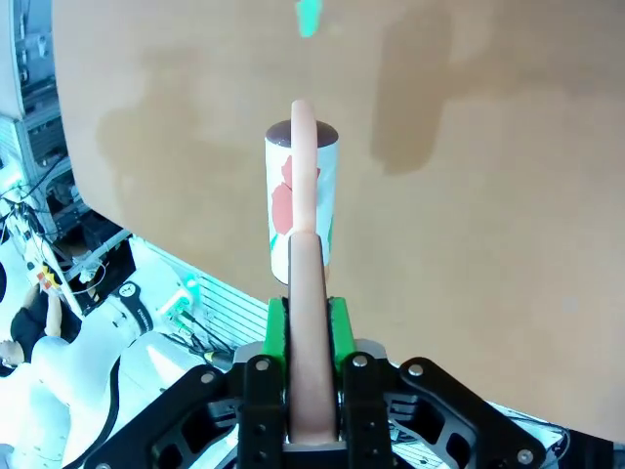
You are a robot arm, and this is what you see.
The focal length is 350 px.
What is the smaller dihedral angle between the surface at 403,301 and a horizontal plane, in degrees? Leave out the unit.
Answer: 0
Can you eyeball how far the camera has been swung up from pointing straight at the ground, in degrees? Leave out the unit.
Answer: 43
